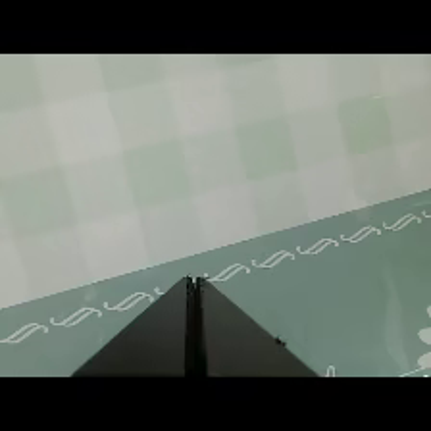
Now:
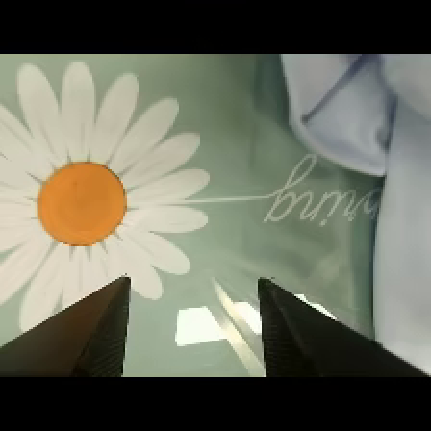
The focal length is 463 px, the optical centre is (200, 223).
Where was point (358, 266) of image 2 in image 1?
out of view
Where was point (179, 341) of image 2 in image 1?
out of view
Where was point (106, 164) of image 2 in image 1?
out of view
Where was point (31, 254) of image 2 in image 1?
out of view
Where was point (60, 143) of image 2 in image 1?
out of view
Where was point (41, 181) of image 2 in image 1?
out of view
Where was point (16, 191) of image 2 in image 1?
out of view
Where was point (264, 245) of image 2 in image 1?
out of view
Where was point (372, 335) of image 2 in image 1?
out of view
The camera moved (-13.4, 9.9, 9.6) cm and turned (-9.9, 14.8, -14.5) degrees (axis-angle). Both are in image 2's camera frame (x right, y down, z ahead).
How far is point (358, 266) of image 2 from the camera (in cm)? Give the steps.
Same point in image 1: out of view, so can't triangulate
Depth: about 28.0 cm
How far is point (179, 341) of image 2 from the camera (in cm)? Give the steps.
Same point in image 1: out of view, so can't triangulate
Depth: about 23.9 cm
